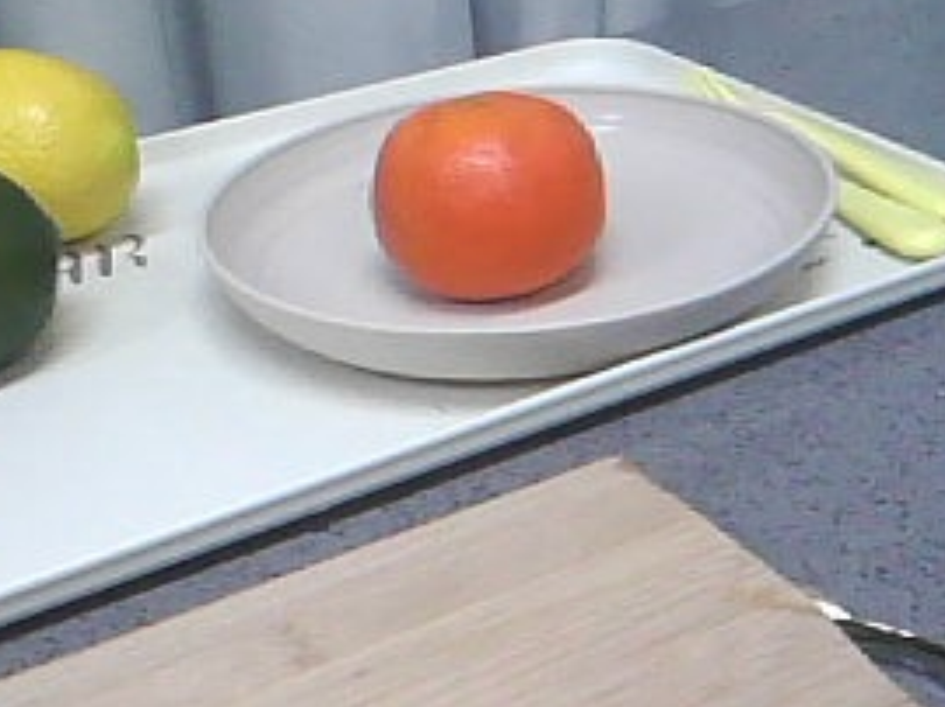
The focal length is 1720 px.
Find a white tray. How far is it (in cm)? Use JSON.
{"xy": [166, 432], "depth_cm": 46.7}
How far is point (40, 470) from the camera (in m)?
0.45
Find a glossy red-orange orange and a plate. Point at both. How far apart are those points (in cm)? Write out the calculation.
Glossy red-orange orange: at (484, 176), depth ≈ 48.3 cm
Plate: at (719, 201), depth ≈ 59.3 cm
Offset in the image plane ≈ 7.6 cm
Depth offset = 59.3 - 48.3 = 11.0 cm
Distance = √(offset in the image plane² + depth offset²) = √(7.6² + 11.0²) = 13.4 cm
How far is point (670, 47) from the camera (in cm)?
75.0
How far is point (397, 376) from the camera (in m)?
0.49
